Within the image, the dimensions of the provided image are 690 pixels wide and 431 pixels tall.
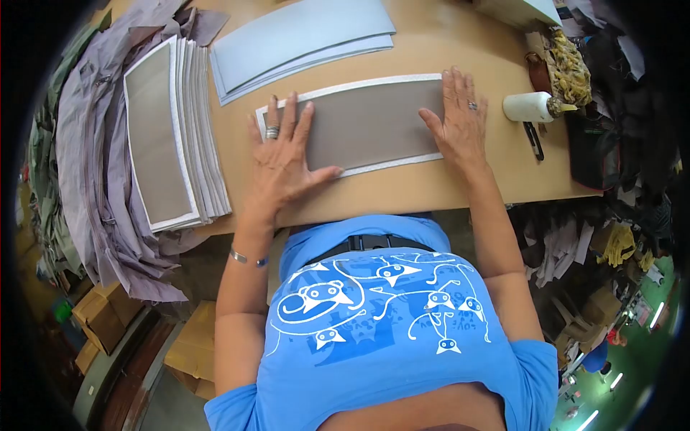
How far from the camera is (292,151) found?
0.25 meters

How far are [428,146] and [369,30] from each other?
7.71 inches

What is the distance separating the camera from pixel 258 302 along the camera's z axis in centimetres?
26.0

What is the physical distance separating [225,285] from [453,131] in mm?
365

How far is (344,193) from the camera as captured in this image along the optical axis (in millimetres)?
319

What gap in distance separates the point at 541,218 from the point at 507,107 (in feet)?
2.03

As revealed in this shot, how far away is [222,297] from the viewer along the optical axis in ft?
0.84

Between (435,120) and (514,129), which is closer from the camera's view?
(435,120)

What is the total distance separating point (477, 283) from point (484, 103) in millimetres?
253

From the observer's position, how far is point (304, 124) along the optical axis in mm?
252

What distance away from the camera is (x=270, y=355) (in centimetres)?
16.7

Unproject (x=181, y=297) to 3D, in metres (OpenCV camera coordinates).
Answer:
(-0.349, 0.146, 0.327)

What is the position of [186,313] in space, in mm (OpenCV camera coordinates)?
(-1532, 800, 1471)

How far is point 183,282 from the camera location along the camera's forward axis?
1.28m

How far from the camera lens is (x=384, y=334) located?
16.7cm

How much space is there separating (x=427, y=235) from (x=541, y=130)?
321mm

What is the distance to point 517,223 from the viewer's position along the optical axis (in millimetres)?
661

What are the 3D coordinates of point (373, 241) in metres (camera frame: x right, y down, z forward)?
(0.026, 0.019, 0.275)

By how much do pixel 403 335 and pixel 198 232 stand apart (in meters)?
0.37
